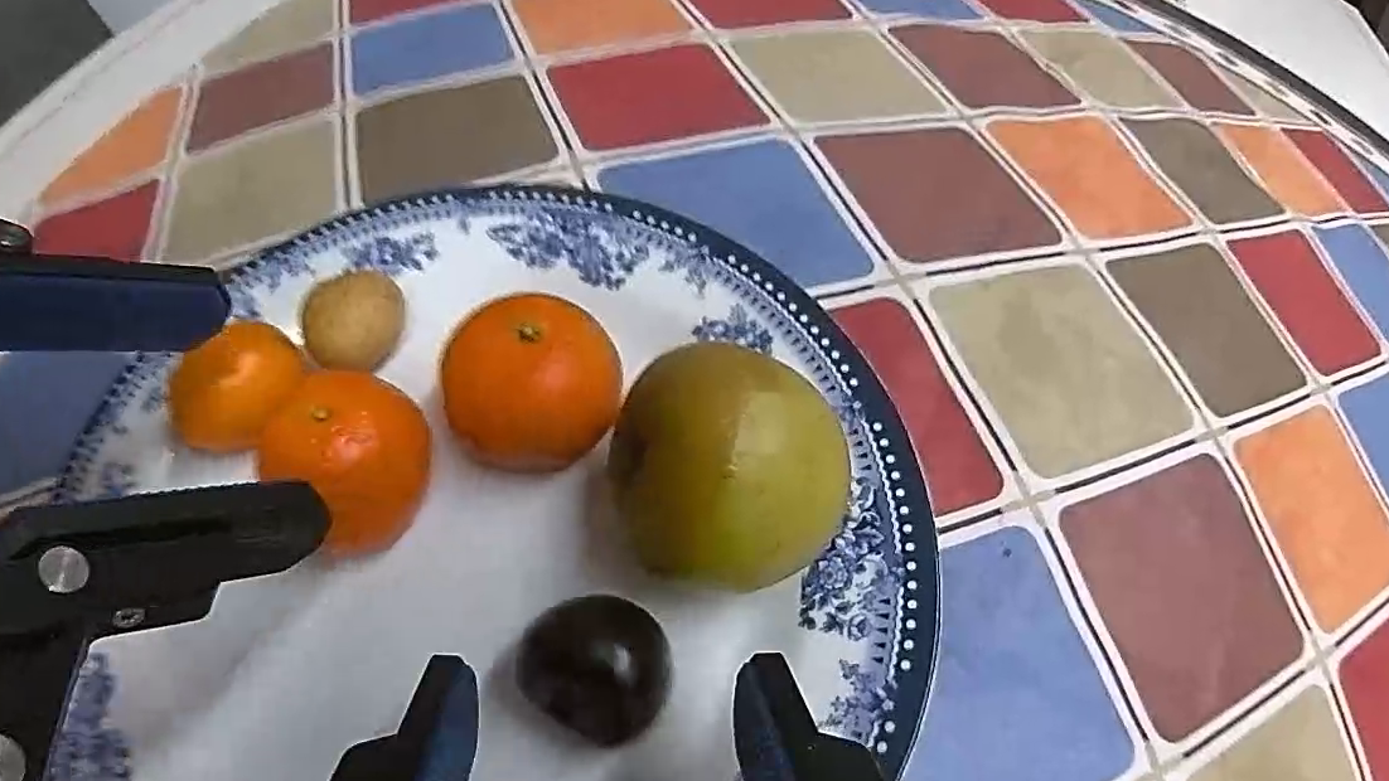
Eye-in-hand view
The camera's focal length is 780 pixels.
Operator: How wide is the green fruit at column 730, row 471 from the gripper's point of view, in centimetres? Just the number.
Robot: 4.6
Operator: Say how far the small tan fruit at column 352, row 319 is from the green fruit at column 730, row 471. Answer in centimetres. Just the number.
Robot: 10.5
Operator: Which is at less depth: the small orange at column 232, row 381 or the green fruit at column 730, row 471?
Robot: green fruit
